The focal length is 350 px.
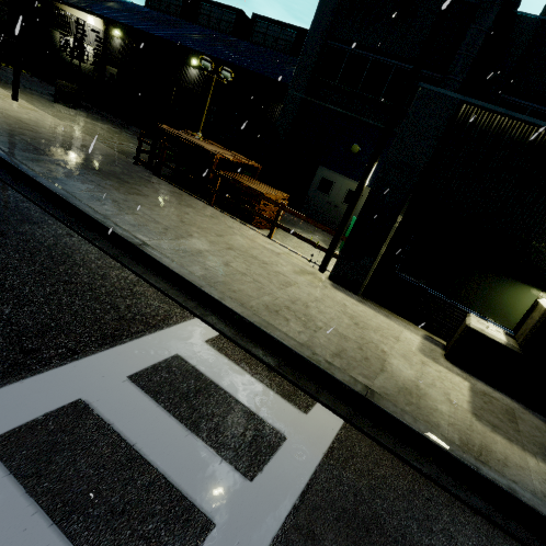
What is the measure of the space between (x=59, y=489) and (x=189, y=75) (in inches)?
1285

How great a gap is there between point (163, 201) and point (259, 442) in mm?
8296

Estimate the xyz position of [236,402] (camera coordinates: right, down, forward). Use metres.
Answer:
(-0.46, 1.66, 4.36)

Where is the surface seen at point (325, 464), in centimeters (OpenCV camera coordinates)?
(61, 226, 395)

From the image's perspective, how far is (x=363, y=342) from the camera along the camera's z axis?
6768mm

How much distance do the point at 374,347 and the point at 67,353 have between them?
517 cm

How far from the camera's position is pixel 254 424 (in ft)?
13.5

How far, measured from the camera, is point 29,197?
763cm

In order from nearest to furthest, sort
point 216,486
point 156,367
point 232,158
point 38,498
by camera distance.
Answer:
1. point 38,498
2. point 216,486
3. point 156,367
4. point 232,158

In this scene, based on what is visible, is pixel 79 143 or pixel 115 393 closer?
pixel 115 393

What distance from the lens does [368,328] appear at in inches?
297

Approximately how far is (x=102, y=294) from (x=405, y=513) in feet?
16.6

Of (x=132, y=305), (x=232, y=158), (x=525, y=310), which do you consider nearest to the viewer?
(x=132, y=305)

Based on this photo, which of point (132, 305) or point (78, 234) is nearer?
point (132, 305)

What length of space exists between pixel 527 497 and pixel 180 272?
20.4 ft

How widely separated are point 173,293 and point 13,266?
231 cm

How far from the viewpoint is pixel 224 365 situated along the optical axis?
496 centimetres

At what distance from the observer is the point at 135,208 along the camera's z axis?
8.91m

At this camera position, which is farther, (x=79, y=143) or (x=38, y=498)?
(x=79, y=143)

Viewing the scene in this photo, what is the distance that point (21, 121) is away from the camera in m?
12.8

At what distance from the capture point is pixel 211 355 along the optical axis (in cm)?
506

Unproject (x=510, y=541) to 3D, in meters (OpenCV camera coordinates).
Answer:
(2.83, 3.20, 3.88)

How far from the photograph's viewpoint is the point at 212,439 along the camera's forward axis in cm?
372
